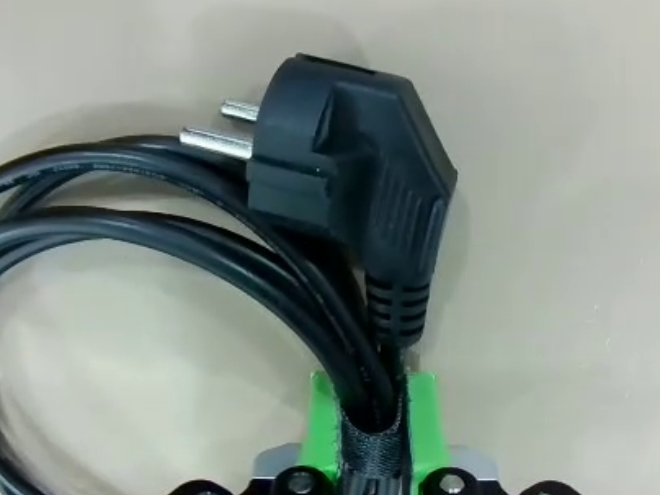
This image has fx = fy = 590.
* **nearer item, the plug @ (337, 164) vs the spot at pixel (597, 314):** The plug @ (337, 164)
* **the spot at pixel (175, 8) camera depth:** 12.6 centimetres
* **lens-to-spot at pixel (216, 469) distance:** 16.6 centimetres
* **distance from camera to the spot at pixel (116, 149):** 13.1 centimetres
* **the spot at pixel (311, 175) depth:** 11.5 centimetres
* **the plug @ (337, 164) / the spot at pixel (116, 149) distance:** 5.4 centimetres
